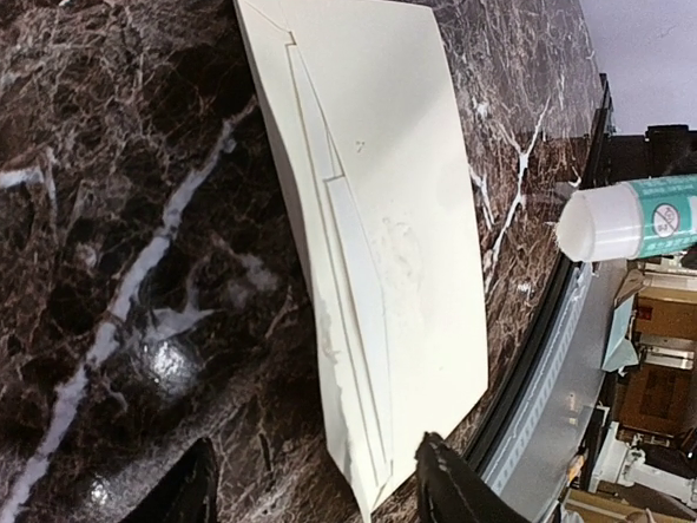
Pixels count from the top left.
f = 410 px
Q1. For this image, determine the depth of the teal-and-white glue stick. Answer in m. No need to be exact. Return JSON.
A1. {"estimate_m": 0.08}

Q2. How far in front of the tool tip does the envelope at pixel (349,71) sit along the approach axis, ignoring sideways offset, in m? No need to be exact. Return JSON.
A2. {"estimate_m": 0.09}

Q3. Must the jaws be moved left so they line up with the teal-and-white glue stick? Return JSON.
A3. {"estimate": false}

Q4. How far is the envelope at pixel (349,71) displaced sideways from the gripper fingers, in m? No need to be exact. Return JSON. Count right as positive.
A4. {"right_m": 0.01}

